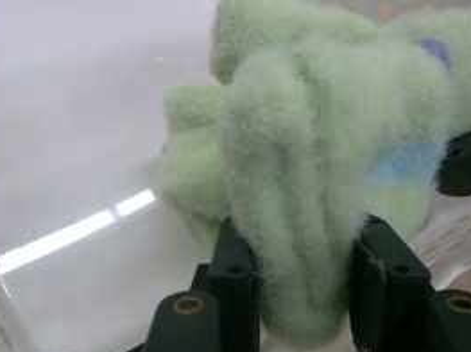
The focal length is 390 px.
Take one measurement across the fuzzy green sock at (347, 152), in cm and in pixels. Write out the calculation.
True size ≈ 6.7 cm
Edge pixels: (212, 65), (430, 205)
Size in the image = √((430 - 212)² + (205 - 65)²) = 259 px
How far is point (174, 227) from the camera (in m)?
0.158
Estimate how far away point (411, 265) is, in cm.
7.3
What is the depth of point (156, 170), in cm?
16.2
